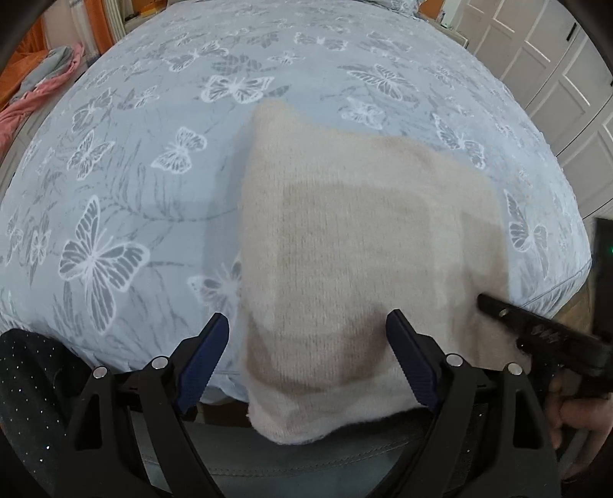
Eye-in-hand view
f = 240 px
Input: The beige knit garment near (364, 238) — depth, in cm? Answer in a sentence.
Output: That's 16.8 cm.
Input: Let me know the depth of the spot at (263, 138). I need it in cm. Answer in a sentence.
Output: It's 18.6 cm away.
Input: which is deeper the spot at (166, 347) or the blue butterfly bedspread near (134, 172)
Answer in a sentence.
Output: It's the blue butterfly bedspread near (134, 172).
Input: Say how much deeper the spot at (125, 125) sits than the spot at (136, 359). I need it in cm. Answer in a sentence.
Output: It's 8.4 cm deeper.
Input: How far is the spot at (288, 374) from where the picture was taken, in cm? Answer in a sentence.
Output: It's roughly 13.2 cm from the lens.
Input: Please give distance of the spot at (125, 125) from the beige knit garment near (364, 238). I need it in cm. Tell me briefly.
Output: Approximately 38.5 cm.
